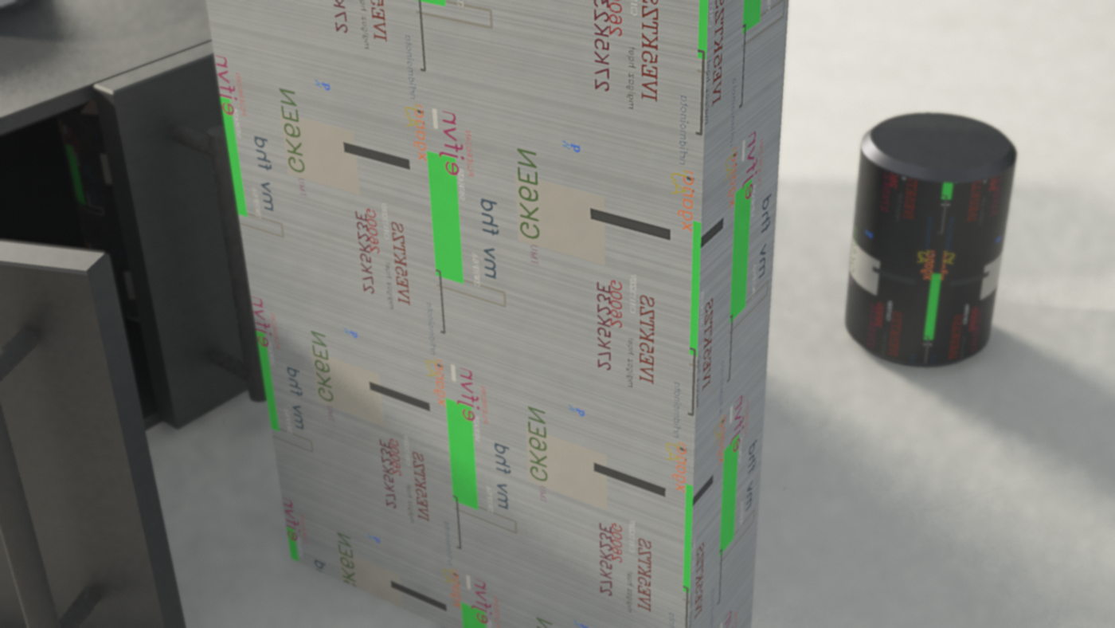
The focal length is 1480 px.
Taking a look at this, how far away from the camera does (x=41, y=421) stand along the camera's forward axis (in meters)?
0.53

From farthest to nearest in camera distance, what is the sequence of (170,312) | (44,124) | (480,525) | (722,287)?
(44,124), (170,312), (480,525), (722,287)

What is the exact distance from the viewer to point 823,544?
2.068 feet

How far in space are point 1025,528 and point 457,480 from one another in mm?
256

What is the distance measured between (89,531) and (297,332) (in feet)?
0.35

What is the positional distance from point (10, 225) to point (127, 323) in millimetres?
151

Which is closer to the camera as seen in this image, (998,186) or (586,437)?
(586,437)

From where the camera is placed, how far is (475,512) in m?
0.55

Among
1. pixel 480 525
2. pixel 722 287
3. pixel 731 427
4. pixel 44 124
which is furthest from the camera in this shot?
pixel 44 124

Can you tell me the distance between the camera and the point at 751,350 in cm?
49.5

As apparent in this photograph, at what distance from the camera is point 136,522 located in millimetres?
543

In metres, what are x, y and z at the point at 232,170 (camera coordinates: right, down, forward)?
(-0.117, -0.052, 0.534)

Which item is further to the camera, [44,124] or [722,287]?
[44,124]

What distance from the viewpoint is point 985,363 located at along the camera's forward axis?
74.6 centimetres

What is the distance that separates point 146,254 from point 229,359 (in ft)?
0.23

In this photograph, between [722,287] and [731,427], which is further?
[731,427]

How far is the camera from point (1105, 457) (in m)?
0.68

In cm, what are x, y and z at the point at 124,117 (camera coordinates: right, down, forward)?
(-18.3, -8.3, 62.6)

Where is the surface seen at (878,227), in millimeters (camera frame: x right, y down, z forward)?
(155, -42, 714)

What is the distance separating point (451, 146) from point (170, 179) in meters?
0.23

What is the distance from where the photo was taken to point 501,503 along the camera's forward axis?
53.8cm

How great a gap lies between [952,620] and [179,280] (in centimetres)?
36.8

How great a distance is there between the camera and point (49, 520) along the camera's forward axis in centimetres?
55.4
